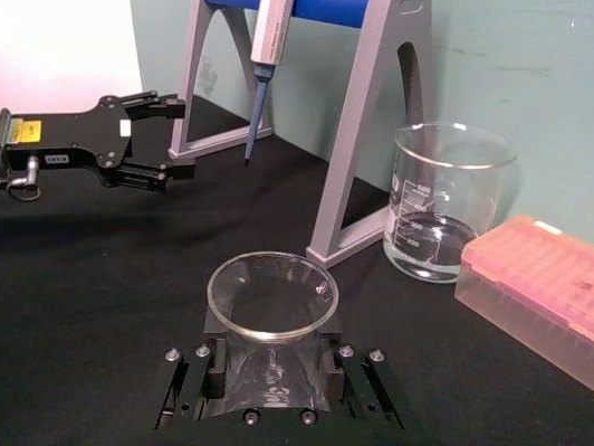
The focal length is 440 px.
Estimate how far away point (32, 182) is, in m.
0.334
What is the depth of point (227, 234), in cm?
44.9
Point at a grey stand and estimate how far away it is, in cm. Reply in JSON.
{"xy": [379, 76], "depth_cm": 34.7}
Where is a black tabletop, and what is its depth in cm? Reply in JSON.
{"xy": [31, 334], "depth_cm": 33.6}
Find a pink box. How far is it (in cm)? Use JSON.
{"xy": [544, 296], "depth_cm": 30.1}
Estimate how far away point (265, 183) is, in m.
0.543
